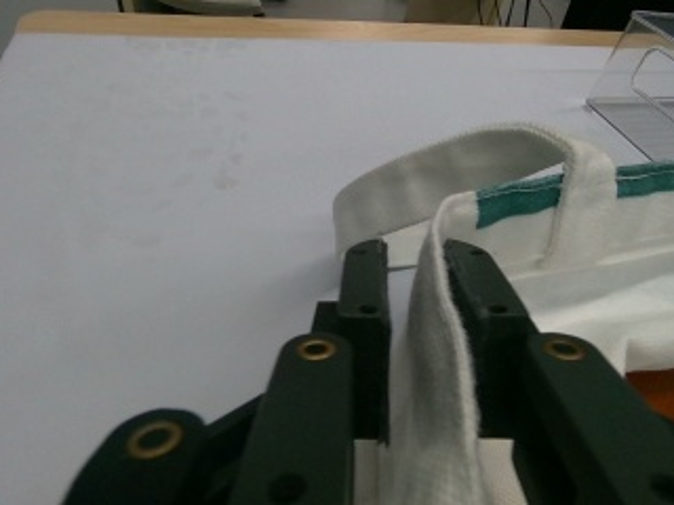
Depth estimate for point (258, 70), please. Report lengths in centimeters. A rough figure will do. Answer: 35 centimeters
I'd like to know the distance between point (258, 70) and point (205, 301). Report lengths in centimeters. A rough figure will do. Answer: 21 centimeters
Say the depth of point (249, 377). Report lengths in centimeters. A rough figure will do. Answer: 18 centimeters
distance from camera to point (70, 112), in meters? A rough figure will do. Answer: 0.28 meters
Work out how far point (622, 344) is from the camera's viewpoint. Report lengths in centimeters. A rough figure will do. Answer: 16 centimeters
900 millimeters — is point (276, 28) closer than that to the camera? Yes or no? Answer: Yes
